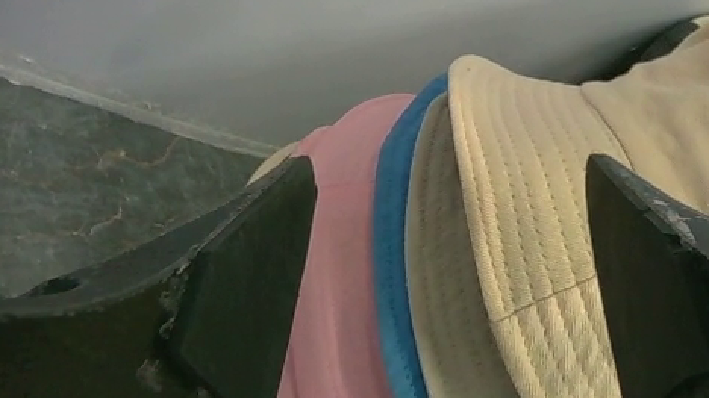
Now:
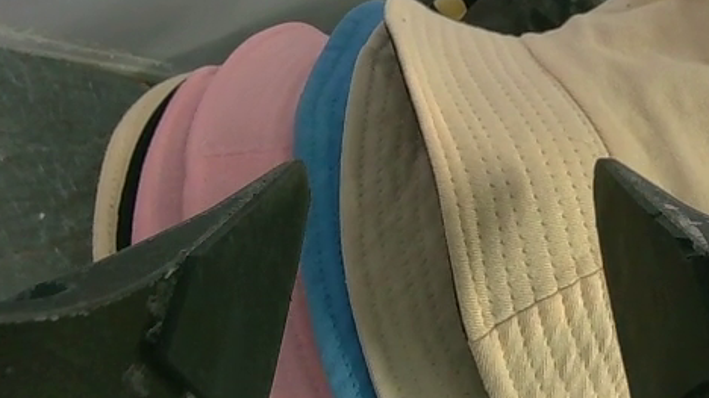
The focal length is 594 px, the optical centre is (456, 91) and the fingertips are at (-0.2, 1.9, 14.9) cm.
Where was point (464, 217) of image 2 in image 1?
[485, 218]
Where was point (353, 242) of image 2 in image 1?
[414, 252]
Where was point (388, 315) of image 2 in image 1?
[440, 316]
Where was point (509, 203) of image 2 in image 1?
[528, 205]
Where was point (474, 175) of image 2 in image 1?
[498, 186]
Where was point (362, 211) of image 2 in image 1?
[423, 225]
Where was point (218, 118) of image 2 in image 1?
[324, 161]
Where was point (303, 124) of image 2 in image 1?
[385, 159]
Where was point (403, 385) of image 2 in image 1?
[450, 379]
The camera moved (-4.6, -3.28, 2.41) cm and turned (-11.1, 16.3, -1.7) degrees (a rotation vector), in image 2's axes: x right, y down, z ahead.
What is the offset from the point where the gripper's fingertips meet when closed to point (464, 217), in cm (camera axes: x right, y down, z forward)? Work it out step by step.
Same point in image 1: (485, 218)
Lens distortion: small
Corrected for the turn = (485, 218) rotated by (11.1, -16.3, 1.7) degrees = (312, 100)
Disparity in x = 312 − 464 = -152 px
Pixels from centre = 312 − 456 = -144 px
Depth = (focal length × move right − pixels from centre × move ahead) ÷ disparity = (594 × (-4.6) − (-144) × 2.41) ÷ (-152) = (-2732.4 − (-347.04)) ÷ (-152) = -2385.36 ÷ (-152) = 15.7 cm
Right of the camera = (x − centre x) × depth ÷ focal length = (464 − 456) × 15.7 ÷ 594 = 0.2 cm
Down from the camera = (y − centre y) × depth ÷ focal length = (217 − 91) × 15.7 ÷ 594 = 3.3 cm
From the fingertips = (right, down, depth) − fingertips = (0.2, 3.3, 15.7) − (-0.2, 1.9, 14.9) = (0.4, 1.4, 0.8) cm
If I closed now, would that point be between the fingertips? maybe
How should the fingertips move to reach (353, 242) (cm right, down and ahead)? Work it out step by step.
Same point in image 1: (414, 252)
Lens distortion: small
Corrected for the turn = (414, 252) rotated by (11.1, -16.3, 1.7) degrees = (236, 135)
Disparity in x = 236 − 353 = -117 px
Pixels from centre = 236 − 456 = -220 px
Depth = (focal length × move right − pixels from centre × move ahead) ÷ disparity = (594 × (-4.6) − (-220) × 2.41) ÷ (-117) = (-2732.4 − (-530.2)) ÷ (-117) = -2202.2 ÷ (-117) = 18.8 cm
Right of the camera = (x − centre x) × depth ÷ focal length = (353 − 456) × 18.8 ÷ 594 = -3.3 cm
Down from the camera = (y − centre y) × depth ÷ focal length = (242 − 91) × 18.8 ÷ 594 = 4.8 cm
From the fingertips = (right, down, depth) − fingertips = (-3.3, 4.8, 18.8) − (-0.2, 1.9, 14.9) = (-3.1, 2.9, 3.9) cm
If I closed now, would that point be between the fingertips? no
